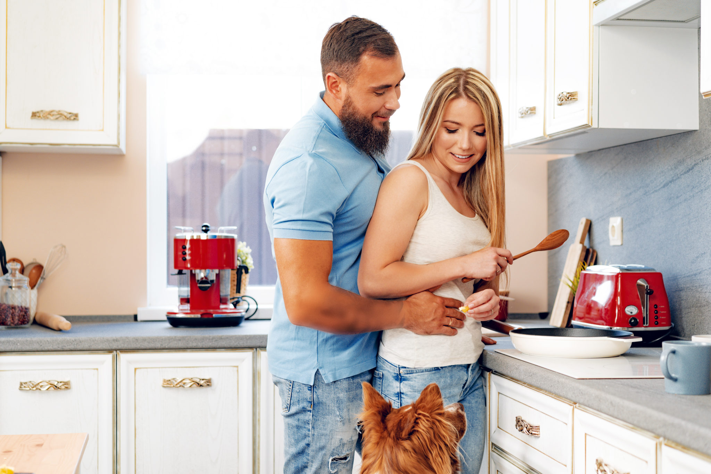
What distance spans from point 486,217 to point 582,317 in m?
0.59

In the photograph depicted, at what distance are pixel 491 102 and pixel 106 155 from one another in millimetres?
1775

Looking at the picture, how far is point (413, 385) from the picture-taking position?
52.4 inches

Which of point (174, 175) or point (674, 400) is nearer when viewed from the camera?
point (674, 400)

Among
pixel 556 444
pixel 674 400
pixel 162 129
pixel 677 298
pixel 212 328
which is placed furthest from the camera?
pixel 162 129

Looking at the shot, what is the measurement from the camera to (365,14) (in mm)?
2582

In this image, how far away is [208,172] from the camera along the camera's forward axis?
2.66m

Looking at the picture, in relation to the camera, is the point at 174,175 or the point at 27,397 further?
the point at 174,175

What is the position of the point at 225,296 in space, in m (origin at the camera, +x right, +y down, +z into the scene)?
(-0.52, 0.23, 2.31)

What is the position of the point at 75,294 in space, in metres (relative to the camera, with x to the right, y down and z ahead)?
(-1.19, 0.25, 2.47)

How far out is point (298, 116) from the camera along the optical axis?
8.77 ft

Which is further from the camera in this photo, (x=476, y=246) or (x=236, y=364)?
(x=236, y=364)

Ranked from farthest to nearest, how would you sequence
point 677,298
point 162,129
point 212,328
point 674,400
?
point 162,129, point 212,328, point 677,298, point 674,400

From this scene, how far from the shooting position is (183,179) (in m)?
2.64

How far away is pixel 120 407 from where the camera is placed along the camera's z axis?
1.97 m

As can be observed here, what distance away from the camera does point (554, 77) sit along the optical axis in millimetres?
1889

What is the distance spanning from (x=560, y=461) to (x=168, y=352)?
4.27 feet

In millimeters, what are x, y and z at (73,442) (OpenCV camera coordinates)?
(-610, 443, 1256)

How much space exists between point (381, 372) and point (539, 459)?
16.5 inches

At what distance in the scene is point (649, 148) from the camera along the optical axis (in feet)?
6.39

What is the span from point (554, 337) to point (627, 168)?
3.04 ft

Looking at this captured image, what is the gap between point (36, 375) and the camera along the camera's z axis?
1943 millimetres

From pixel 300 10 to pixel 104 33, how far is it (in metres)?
0.82
